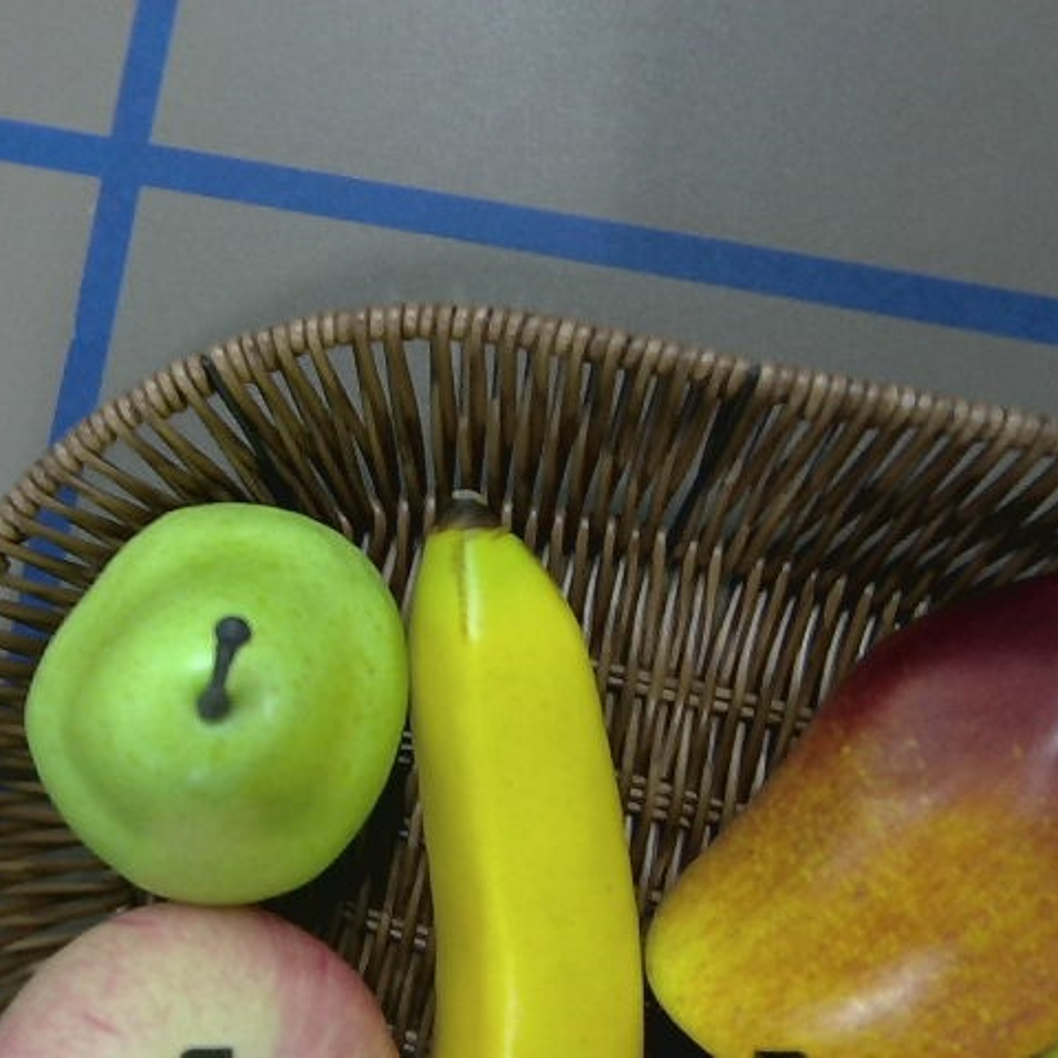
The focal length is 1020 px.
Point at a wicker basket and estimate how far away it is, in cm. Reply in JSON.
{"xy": [739, 519], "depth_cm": 20.8}
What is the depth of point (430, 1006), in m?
0.22
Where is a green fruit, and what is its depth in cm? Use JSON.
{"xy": [219, 695], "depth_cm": 16.7}
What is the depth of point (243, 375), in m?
0.20
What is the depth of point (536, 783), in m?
0.18
